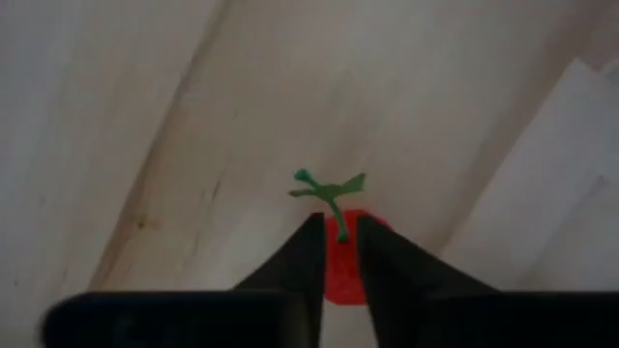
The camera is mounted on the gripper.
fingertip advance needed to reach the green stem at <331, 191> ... 31 millimetres
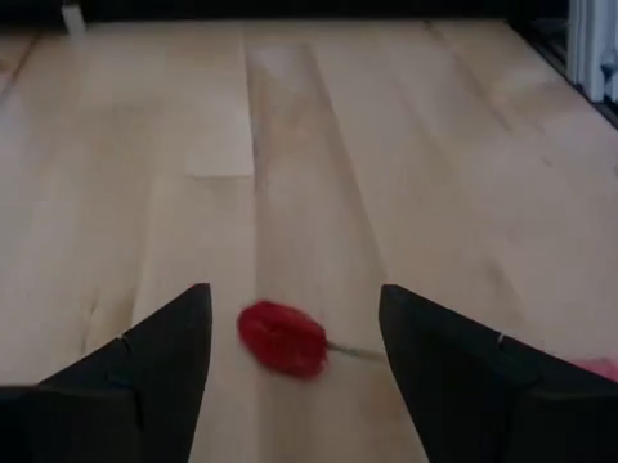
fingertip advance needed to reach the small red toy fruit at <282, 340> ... 21 millimetres
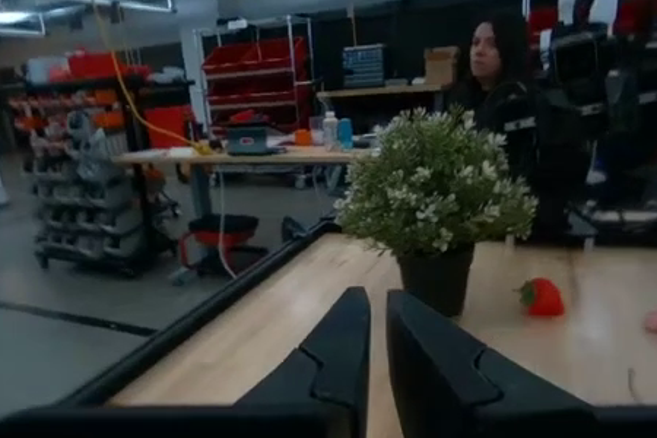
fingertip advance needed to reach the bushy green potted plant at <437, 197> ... 361 millimetres
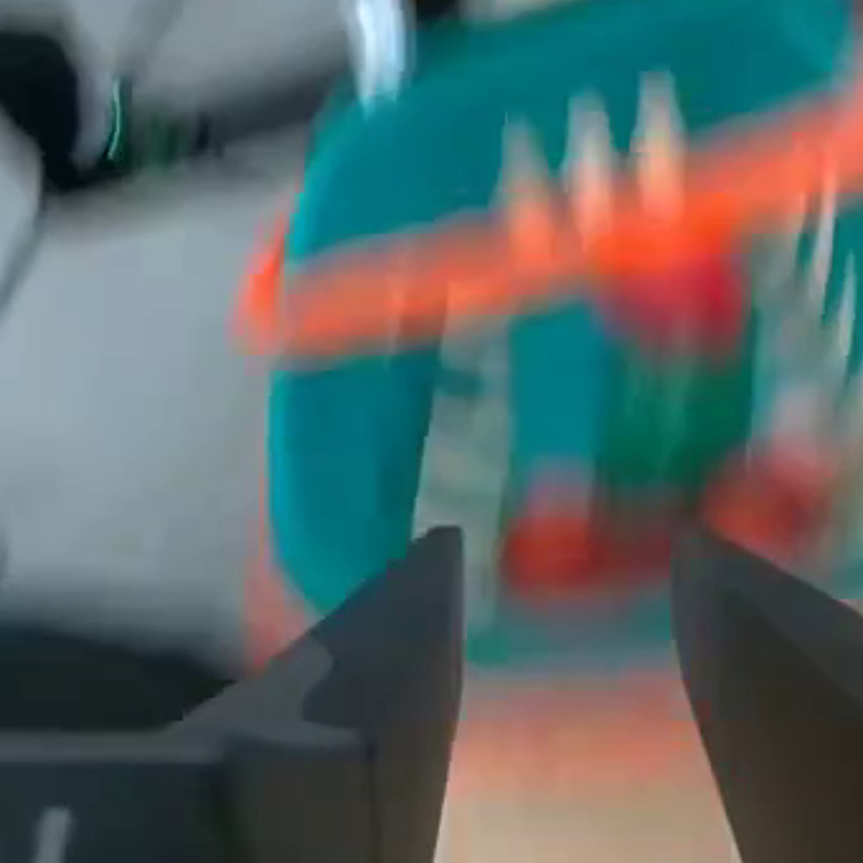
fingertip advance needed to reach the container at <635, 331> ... 156 millimetres
